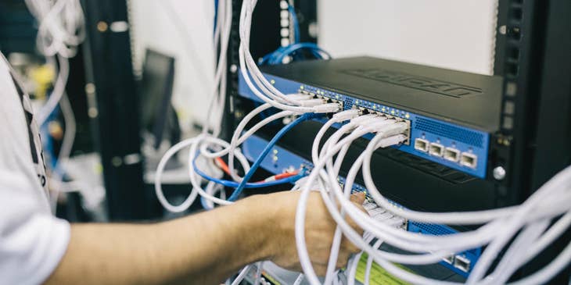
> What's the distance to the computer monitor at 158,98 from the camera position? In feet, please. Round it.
8 ft
